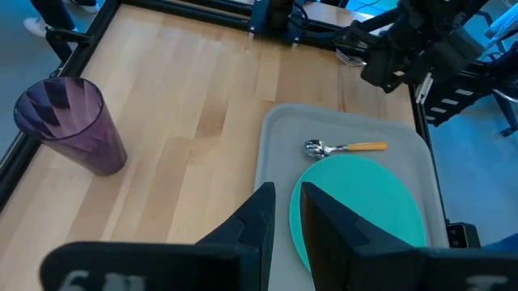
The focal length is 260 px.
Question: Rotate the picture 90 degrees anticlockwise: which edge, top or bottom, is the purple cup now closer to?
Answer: bottom

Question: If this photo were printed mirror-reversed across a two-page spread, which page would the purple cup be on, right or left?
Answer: right

